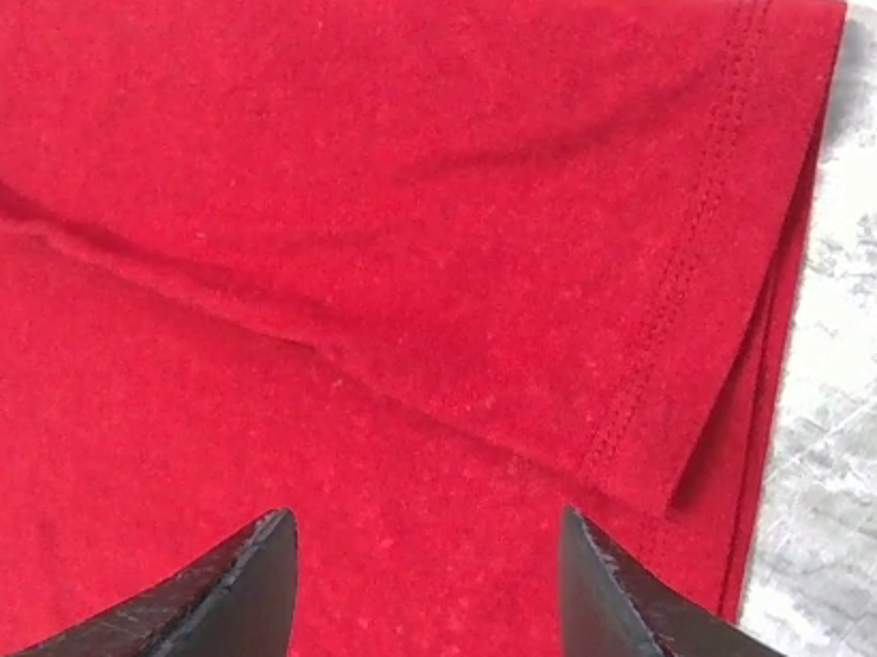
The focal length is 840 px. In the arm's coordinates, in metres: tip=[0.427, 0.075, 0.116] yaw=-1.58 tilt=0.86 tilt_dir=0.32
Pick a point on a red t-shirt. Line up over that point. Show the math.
Red t-shirt: pixel (144, 251)
Where the gripper would land: (552, 472)
Gap right in the picture ~ -0.145 m
Gap up in the picture ~ 0.068 m
Picture right, in the arm's axes = (cos(yaw), sin(yaw)) = (cos(-1.58), sin(-1.58)) = (-0.009, -1.000)
Picture up, in the arm's axes = (-sin(yaw), cos(yaw)) = (1.000, -0.009)
Move = gap right * picture right + gap up * picture up = -0.145 * (-0.009, -1.000) + 0.068 * (1.000, -0.009) = (0.069, 0.144) m
Goal = tip + move = (0.427, 0.075) + (0.069, 0.144) = (0.496, 0.219) m
Distance to move = sqrt(0.069**2 + 0.144**2) = 0.160 m
Lined up before the move (within 0.02 m)? 0.160 >= 0.02, so no
